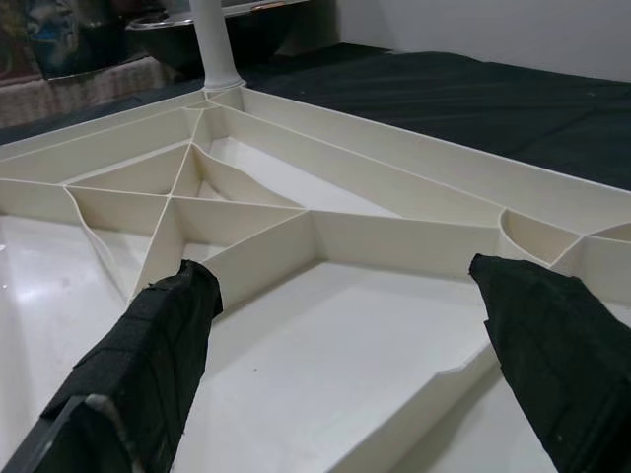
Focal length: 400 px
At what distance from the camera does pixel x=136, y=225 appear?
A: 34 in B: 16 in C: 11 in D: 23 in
C
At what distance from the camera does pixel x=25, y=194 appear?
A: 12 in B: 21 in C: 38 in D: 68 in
A
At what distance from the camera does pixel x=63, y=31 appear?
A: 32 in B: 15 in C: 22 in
A
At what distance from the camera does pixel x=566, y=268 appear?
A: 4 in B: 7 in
B
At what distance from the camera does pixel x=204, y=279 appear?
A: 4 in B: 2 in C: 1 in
A
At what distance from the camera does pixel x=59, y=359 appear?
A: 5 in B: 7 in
B
